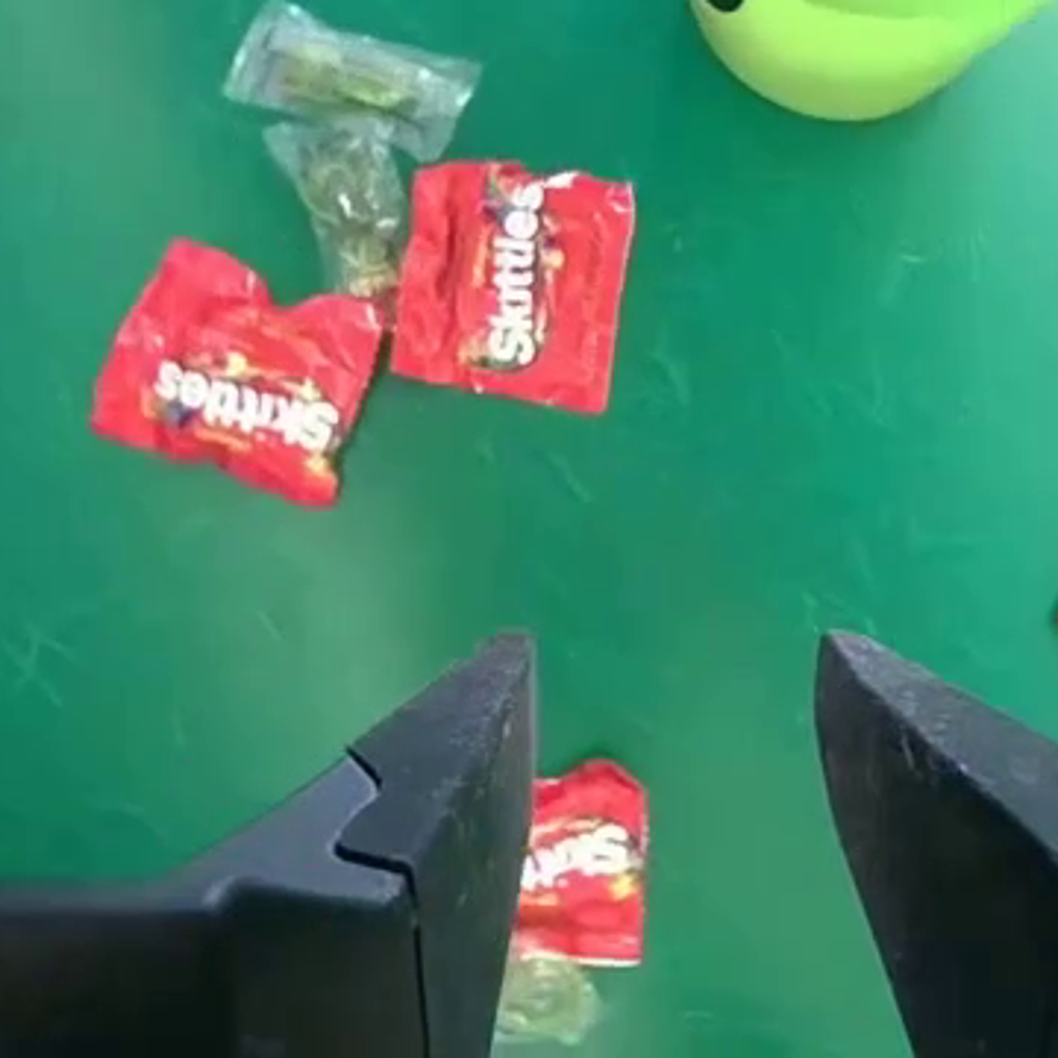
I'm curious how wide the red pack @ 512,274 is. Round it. 7 cm
